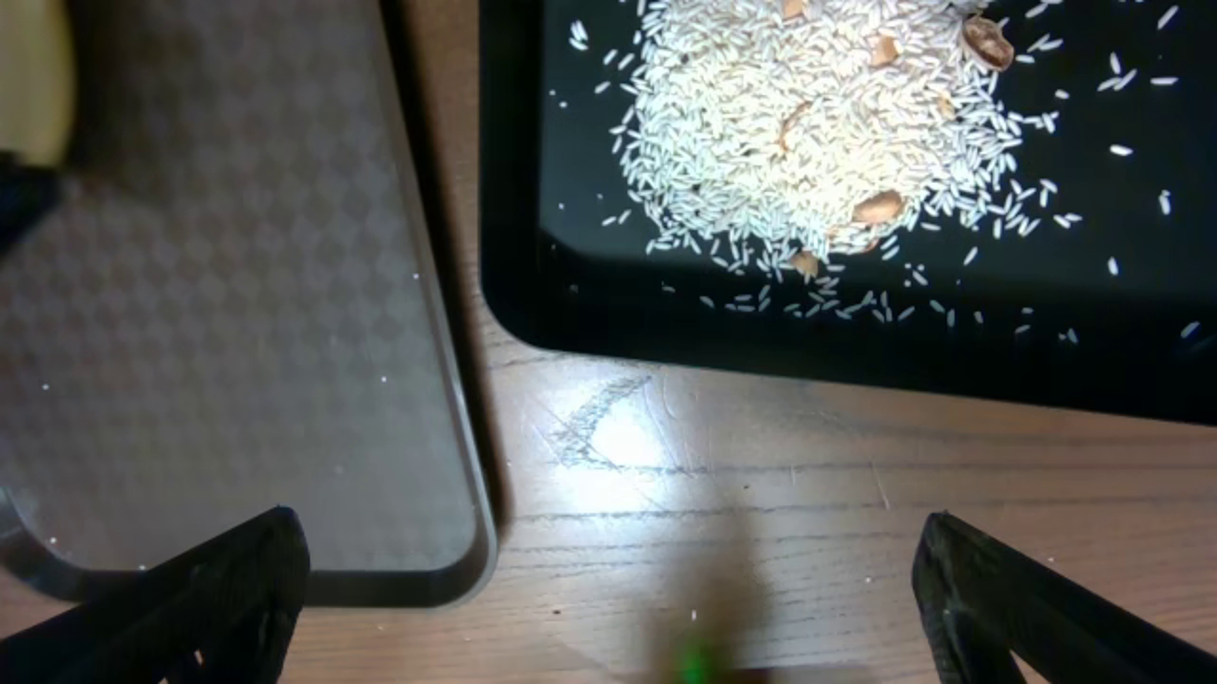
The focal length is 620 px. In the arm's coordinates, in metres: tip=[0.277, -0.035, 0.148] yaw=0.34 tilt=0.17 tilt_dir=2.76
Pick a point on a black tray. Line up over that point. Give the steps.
Black tray: pixel (573, 268)
Where the gripper would land: (657, 302)
Gap right in the image ≈ -0.034 m
Gap up in the image ≈ 0.013 m
Image right, in the arm's axes = (cos(yaw), sin(yaw)) = (cos(0.34), sin(0.34)) = (0.943, 0.333)
Image up, in the arm's axes = (-sin(yaw), cos(yaw)) = (-0.333, 0.943)
Move = gap right × image right + gap up × image up = -0.034 × (0.943, 0.333) + 0.013 × (-0.333, 0.943) = (-0.036, 0.001) m
Target = tip + move = (0.277, -0.035) + (-0.036, 0.001) = (0.241, -0.034) m
Distance to move = √((-0.036)² + 0.001²) = 0.036 m
Lined up already (within 0.02 m)? 0.036 ≥ 0.02, so no
